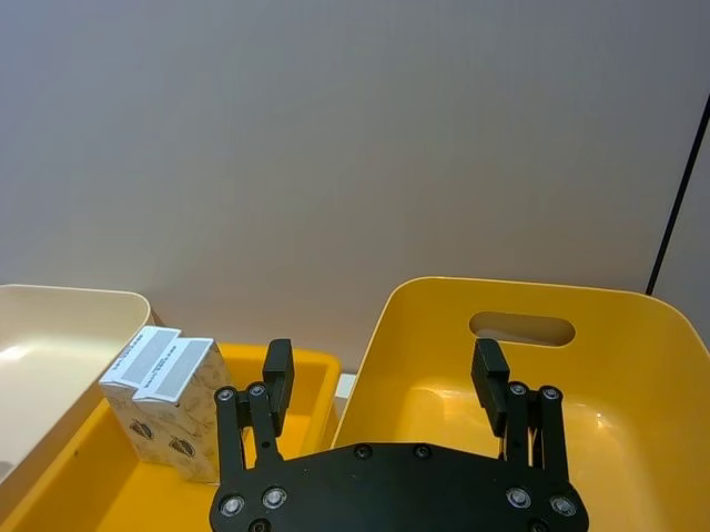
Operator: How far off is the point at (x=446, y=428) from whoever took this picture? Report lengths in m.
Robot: ~0.368 meters.
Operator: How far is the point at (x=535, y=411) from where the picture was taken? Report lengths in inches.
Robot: ~5.6 inches.
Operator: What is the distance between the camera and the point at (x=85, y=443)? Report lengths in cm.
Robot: ~30.7 centimeters.
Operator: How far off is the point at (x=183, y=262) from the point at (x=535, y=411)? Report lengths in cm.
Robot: ~34.4 centimeters.
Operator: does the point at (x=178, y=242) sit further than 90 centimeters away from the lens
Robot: No.
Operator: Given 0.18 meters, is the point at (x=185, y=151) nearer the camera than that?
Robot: No.
